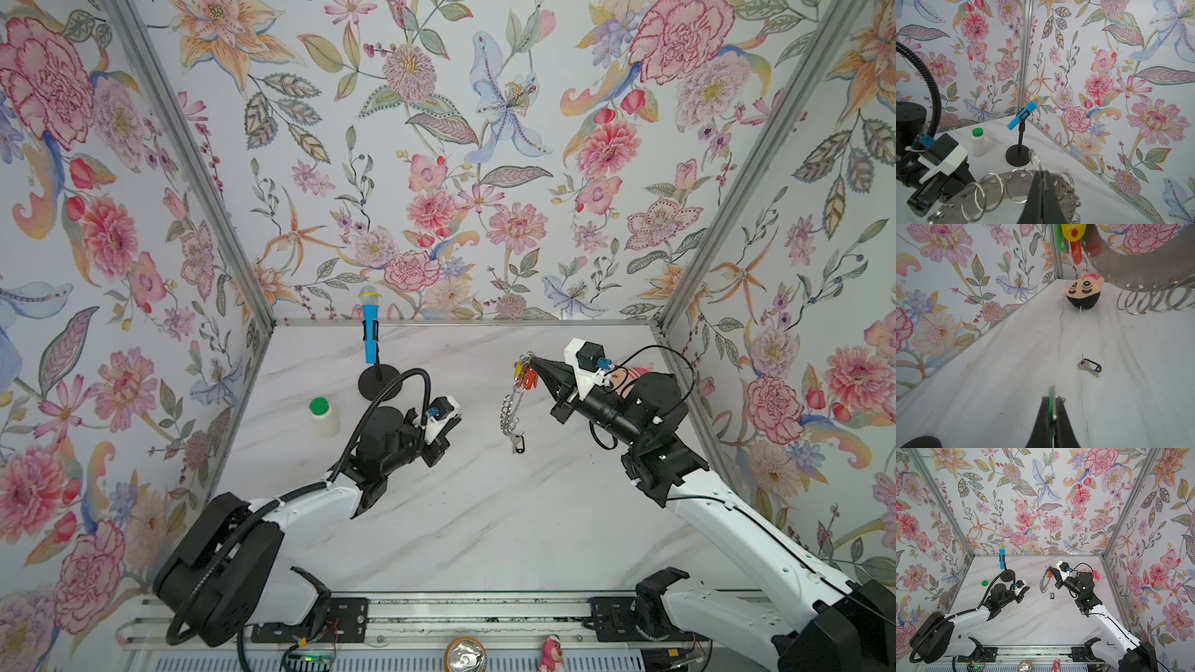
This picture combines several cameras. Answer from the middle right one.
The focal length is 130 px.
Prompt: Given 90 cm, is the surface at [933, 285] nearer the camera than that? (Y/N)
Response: Y

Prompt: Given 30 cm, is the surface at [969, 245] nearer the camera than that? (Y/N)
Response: N

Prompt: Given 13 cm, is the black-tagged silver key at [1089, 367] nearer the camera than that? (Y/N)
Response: N

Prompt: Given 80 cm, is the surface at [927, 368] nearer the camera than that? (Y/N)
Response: Y

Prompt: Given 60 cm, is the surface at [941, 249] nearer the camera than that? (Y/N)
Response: Y

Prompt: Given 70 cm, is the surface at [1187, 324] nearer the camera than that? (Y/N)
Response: Y

